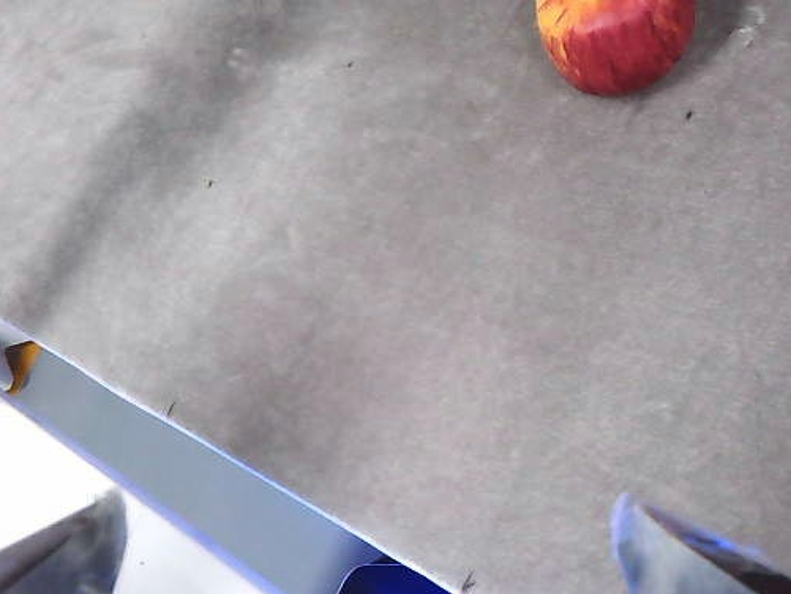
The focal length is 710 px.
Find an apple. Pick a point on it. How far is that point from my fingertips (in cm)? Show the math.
Where the fingertips would meet: pixel (375, 514), depth ≈ 13.4 cm
Apple: pixel (610, 46), depth ≈ 32.1 cm
Forward = object depth - fingertip depth = 32.1 - 13.4 = 18.7 cm
Right of the fingertips ≈ 10.5 cm
Down from the fingertips ≈ -17.4 cm
Total distance = sqrt(forward^2 + right^2 + down^2) = sqrt(18.7^2 + 10.5^2 + (-17.4)^2) = 27.6 cm
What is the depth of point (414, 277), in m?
0.39
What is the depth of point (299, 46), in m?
0.49
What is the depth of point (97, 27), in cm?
60.6
